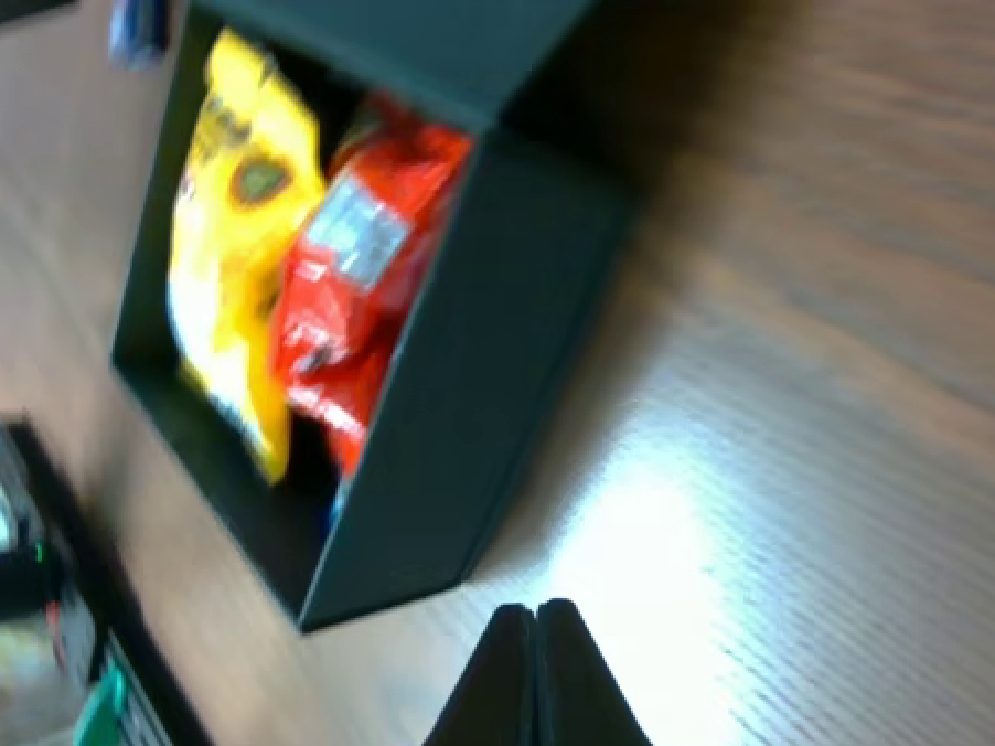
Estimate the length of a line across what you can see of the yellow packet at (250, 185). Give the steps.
Real size ≈ 14.7 cm
Edge pixels: (221, 411), (267, 59)
Apparent size = sqrt((267 - 221)^2 + (411 - 59)^2) = 355 px
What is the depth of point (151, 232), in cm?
33.2
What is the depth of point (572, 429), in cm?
27.1
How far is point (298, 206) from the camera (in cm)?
26.4
